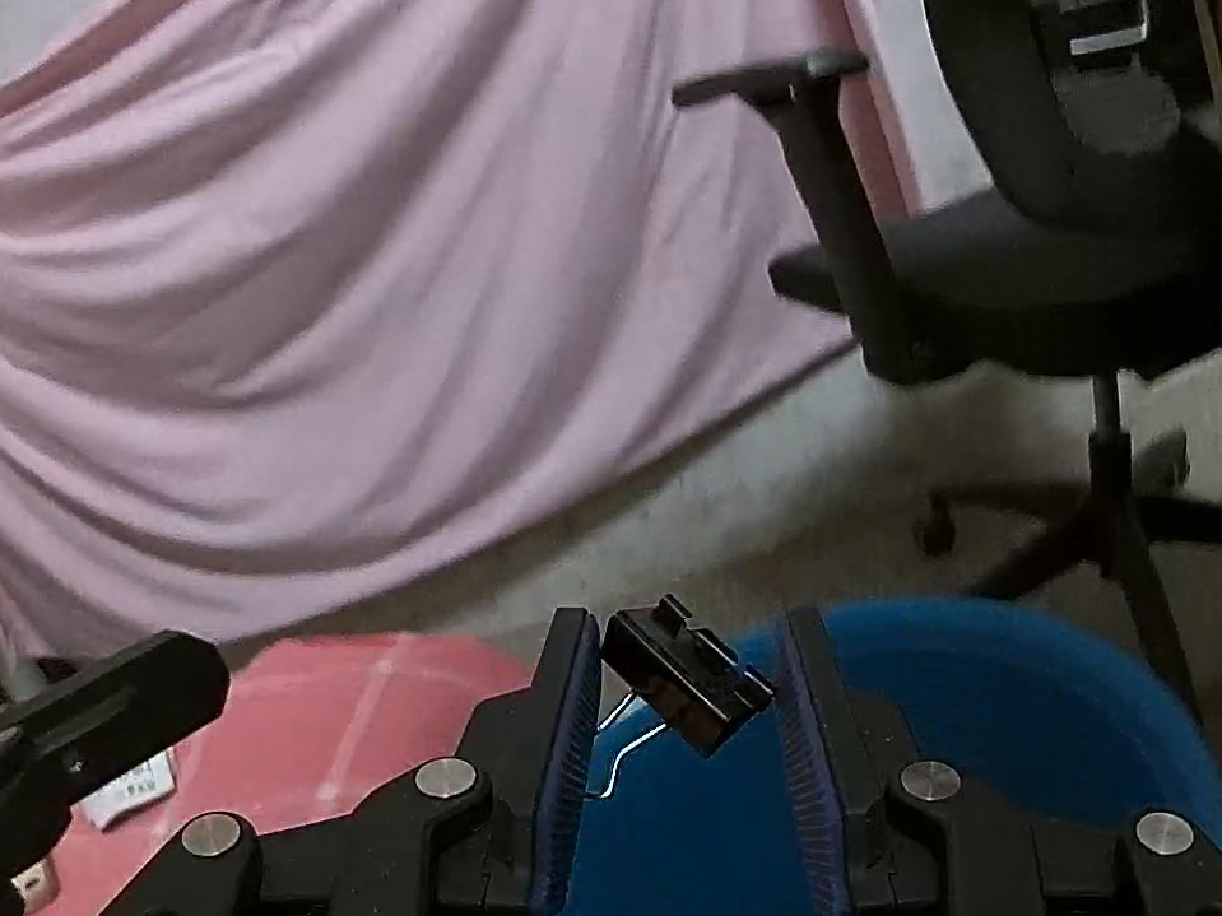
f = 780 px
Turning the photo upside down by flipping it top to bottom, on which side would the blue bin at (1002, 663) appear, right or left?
right
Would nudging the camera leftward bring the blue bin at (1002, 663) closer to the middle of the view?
no
